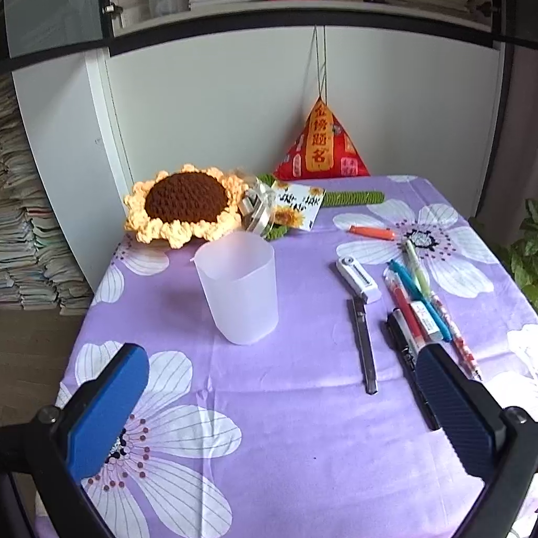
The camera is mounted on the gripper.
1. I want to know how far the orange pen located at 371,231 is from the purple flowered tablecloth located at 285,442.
32.1 cm
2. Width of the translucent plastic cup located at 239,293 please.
7.0 cm
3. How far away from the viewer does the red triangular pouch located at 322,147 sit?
64.6 cm
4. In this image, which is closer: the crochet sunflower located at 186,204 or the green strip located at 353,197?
the crochet sunflower
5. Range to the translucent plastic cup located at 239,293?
28.2 cm
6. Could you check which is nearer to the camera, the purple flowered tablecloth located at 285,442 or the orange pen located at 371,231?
the purple flowered tablecloth
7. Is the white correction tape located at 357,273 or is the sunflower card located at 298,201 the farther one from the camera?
the sunflower card
